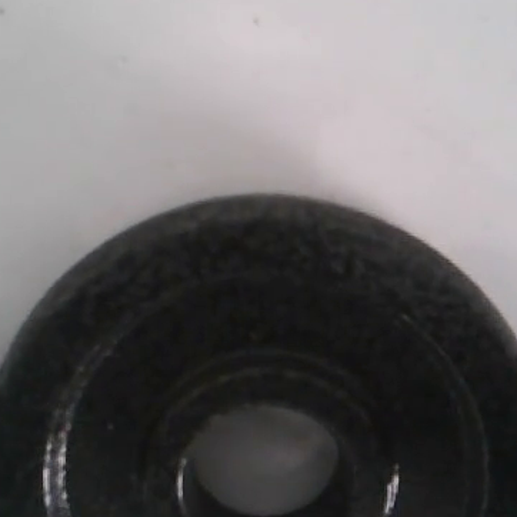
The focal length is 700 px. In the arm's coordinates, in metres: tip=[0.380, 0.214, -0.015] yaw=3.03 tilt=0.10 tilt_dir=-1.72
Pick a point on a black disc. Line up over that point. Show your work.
Black disc: at (306, 306)
Going straight down, the gripper lands at: (270, 434)
Gap right in the image ≈ 0.004 m
Gap up in the image ≈ 0.030 m
Image right, in the arm's axes = (cos(yaw), sin(yaw)) = (cos(3.03), sin(3.03)) = (-0.994, 0.111)
Image up, in the arm's axes = (-sin(yaw), cos(yaw)) = (-0.111, -0.994)
Move = gap right × image right + gap up × image up = 0.004 × (-0.994, 0.111) + 0.030 × (-0.111, -0.994) = (-0.007, -0.029) m
Goal = tip + move = (0.380, 0.214) + (-0.007, -0.029) = (0.373, 0.185) m
Length of the move = √((-0.007)² + (-0.029)²) = 0.030 m
Already lined up (within 0.02 m)? 0.030 ≥ 0.02, so no
